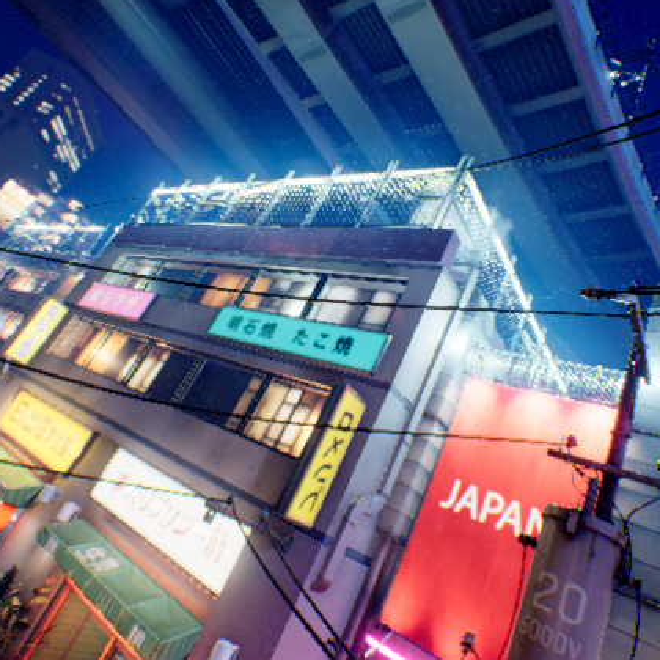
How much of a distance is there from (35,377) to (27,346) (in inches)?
61.2

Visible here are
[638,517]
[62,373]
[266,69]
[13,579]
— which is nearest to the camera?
[638,517]

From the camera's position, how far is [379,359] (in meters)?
10.6

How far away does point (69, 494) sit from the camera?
555 inches

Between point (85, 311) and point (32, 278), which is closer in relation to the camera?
point (85, 311)

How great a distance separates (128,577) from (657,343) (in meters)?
11.3

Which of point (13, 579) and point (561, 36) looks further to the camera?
point (561, 36)

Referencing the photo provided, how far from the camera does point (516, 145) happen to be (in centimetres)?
2239

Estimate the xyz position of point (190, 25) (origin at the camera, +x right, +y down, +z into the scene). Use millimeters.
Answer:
(-7976, -17573, 27740)

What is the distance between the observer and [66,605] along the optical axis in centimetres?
1270

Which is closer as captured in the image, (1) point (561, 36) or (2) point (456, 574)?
(2) point (456, 574)

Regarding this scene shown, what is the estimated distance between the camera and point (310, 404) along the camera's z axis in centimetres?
1182

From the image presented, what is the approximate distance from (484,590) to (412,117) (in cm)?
2172

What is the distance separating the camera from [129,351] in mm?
17202

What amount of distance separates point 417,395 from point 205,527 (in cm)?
516

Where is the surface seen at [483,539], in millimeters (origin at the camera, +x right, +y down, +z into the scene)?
(2770, 3713, 9316)

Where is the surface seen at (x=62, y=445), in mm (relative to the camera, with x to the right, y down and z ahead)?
(-7765, 3273, 15268)

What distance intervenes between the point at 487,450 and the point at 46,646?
1106cm

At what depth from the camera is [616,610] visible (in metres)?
7.64

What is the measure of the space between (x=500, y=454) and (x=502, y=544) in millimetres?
1587

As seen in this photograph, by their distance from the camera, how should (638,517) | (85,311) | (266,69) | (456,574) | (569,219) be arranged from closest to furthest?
(638,517), (456,574), (85,311), (569,219), (266,69)

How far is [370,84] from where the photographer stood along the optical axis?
76.0 feet

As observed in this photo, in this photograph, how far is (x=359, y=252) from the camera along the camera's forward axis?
12.8 m
